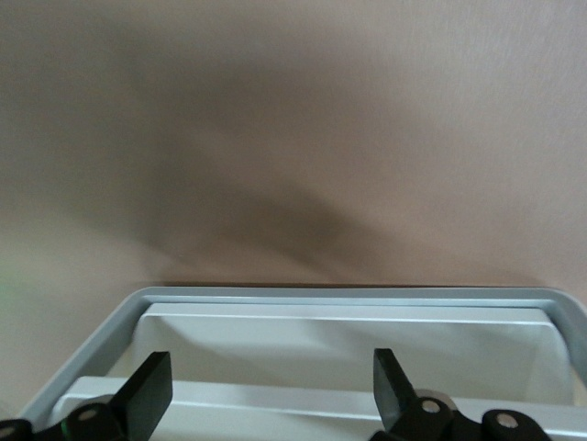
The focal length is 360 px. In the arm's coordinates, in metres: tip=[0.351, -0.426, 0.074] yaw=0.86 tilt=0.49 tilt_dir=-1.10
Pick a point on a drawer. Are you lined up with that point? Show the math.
Drawer: pixel (348, 330)
Where the gripper would land: (303, 260)
Gap right in the image ≈ 0.032 m
Gap up in the image ≈ -0.029 m
Image right, in the arm's axes = (cos(yaw), sin(yaw)) = (cos(0.86), sin(0.86)) = (0.652, 0.758)
Image up, in the arm's axes = (-sin(yaw), cos(yaw)) = (-0.758, 0.652)
Move = gap right * image right + gap up * image up = 0.032 * (0.652, 0.758) + (-0.029) * (-0.758, 0.652) = (0.043, 0.005) m
Target = tip + move = (0.351, -0.426) + (0.043, 0.005) = (0.394, -0.421) m
Length of the move = sqrt(0.043^2 + 0.005^2) = 0.043 m
Lined up (within 0.02 m)? 0.043 >= 0.02, so no
